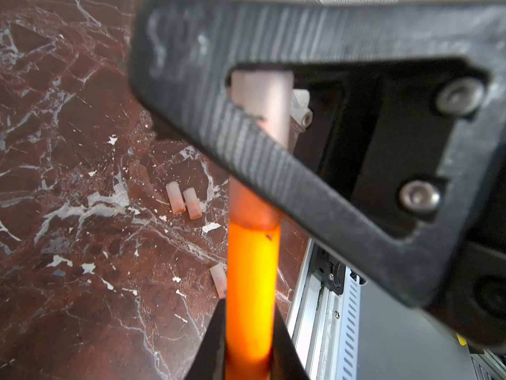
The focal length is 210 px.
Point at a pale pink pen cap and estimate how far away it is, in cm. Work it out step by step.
Position in the image: (174, 193)
Edges: (171, 182), (179, 213)
Apparent size = sqrt((179 - 171)^2 + (213 - 182)^2) = 32 px
Real size ≈ 3.9 cm
Depth = focal length * real size / apparent size = 210 * 3.9 / 32 = 25.6 cm
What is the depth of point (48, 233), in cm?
19.1
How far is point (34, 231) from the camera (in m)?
0.186
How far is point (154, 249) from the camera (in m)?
0.234
